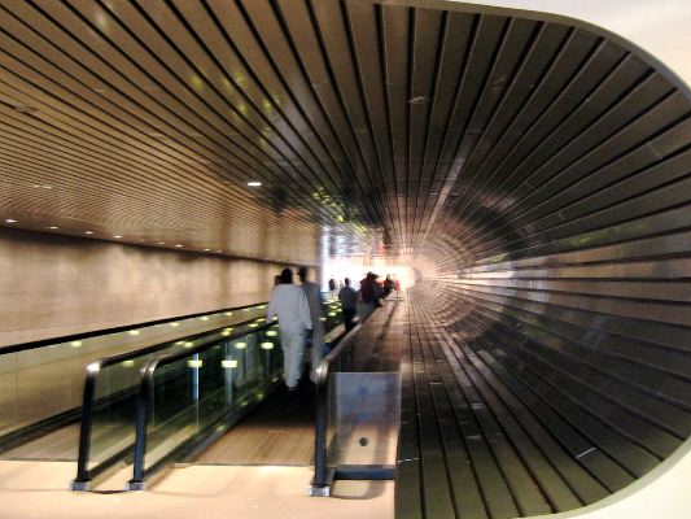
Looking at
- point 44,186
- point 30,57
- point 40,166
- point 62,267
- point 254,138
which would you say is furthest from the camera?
point 62,267

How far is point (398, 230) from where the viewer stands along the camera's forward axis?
18.7 m

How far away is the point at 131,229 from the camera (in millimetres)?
16295

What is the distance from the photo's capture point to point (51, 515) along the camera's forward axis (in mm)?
4763

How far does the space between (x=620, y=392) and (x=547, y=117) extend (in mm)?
2270

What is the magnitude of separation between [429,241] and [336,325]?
5937 mm

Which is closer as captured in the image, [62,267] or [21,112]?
[21,112]

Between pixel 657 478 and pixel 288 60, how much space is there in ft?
10.8

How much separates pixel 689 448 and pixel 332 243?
63.3 feet

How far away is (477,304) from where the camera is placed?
18.3 meters

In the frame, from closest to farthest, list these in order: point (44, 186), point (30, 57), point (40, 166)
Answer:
point (30, 57) < point (40, 166) < point (44, 186)

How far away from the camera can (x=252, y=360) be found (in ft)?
31.7

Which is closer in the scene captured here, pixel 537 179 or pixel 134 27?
pixel 134 27

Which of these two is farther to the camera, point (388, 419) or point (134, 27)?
point (388, 419)

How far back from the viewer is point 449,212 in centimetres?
1391

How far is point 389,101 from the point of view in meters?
5.71

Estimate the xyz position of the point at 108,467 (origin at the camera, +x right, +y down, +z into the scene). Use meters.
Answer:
(-2.05, 1.80, 6.13)

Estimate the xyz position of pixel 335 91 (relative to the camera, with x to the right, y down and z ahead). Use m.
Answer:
(-0.08, -1.30, 5.40)

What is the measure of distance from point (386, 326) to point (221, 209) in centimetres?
600

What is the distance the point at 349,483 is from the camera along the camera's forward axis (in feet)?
19.0

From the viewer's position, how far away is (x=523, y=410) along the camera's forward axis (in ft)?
22.8

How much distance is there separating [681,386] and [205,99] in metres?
3.96

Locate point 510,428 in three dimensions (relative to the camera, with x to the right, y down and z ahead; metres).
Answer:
(1.49, 1.53, 6.26)
